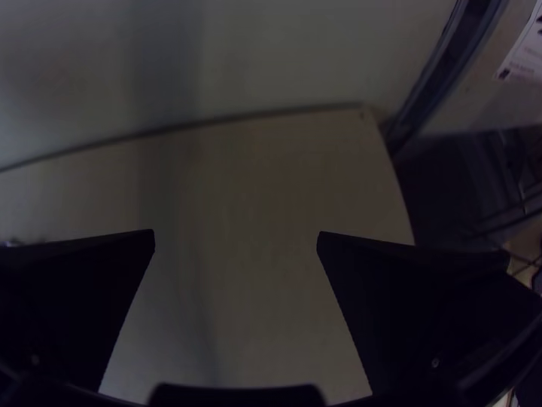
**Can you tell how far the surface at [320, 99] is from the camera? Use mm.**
406 millimetres

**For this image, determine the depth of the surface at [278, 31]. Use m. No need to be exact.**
0.26 metres

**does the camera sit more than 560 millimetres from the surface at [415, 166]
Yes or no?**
Yes

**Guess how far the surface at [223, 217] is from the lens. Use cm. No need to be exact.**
35 centimetres

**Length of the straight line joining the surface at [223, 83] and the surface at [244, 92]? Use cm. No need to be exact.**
4 centimetres

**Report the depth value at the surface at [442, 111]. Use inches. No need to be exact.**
18 inches

